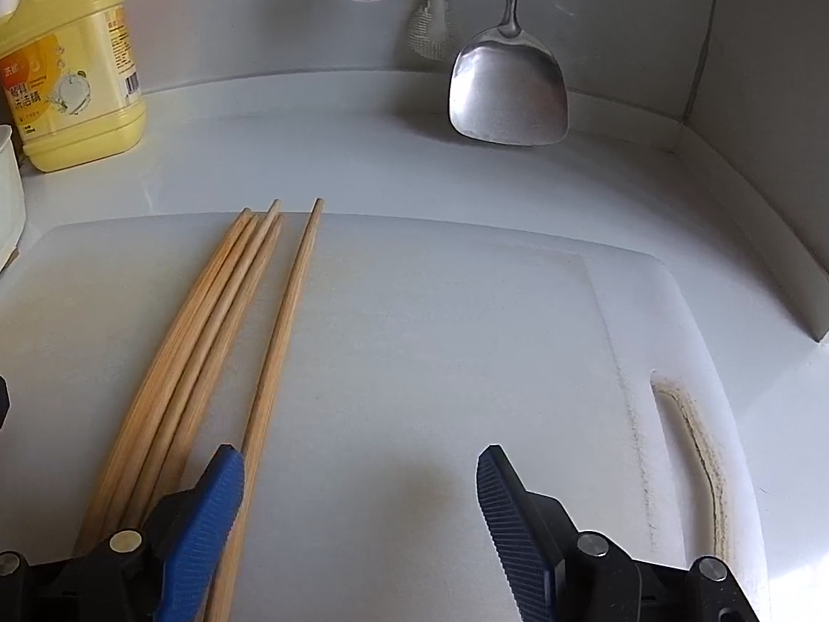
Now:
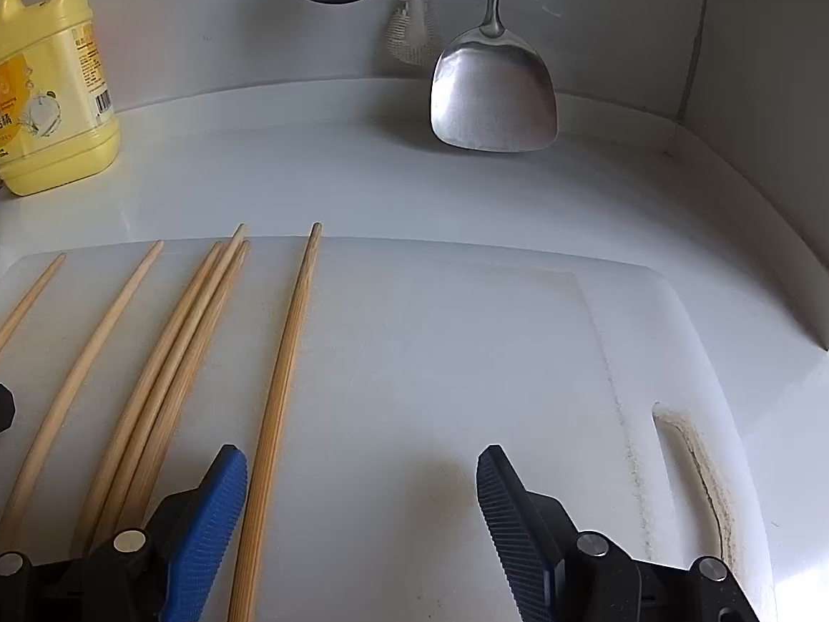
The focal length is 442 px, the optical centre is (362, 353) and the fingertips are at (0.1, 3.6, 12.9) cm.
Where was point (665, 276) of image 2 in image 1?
[665, 263]
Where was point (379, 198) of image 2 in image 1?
[398, 183]
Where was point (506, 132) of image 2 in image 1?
[520, 127]
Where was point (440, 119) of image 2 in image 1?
[457, 112]
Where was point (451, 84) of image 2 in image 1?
[469, 80]
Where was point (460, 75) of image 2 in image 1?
[478, 72]
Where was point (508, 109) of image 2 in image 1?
[522, 105]
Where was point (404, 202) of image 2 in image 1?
[421, 187]
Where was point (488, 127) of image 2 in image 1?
[502, 122]
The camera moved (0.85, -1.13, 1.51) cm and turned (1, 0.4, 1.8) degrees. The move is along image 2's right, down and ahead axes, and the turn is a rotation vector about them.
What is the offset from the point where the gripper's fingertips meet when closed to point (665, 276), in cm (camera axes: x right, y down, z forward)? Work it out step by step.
Match in image 1: (665, 263)
Lens distortion: too large to triangulate
Estimated depth: about 20.2 cm
Right of the camera: about 17.0 cm
Down from the camera: about -4.3 cm
From the fingertips = (right, down, depth) - fingertips = (17.0, -4.3, 20.2) - (0.1, 3.6, 12.9) = (16.9, -7.9, 7.3) cm
Between the fingers? no
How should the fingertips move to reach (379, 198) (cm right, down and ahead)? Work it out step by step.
Match in image 1: (398, 183)
Lens distortion: too large to triangulate
Estimated depth: about 25.0 cm
Right of the camera: about 1.0 cm
Down from the camera: about -9.1 cm
From the fingertips = (right, down, depth) - fingertips = (1.0, -9.1, 25.0) - (0.1, 3.6, 12.9) = (0.9, -12.7, 12.1) cm
Between the fingers? no
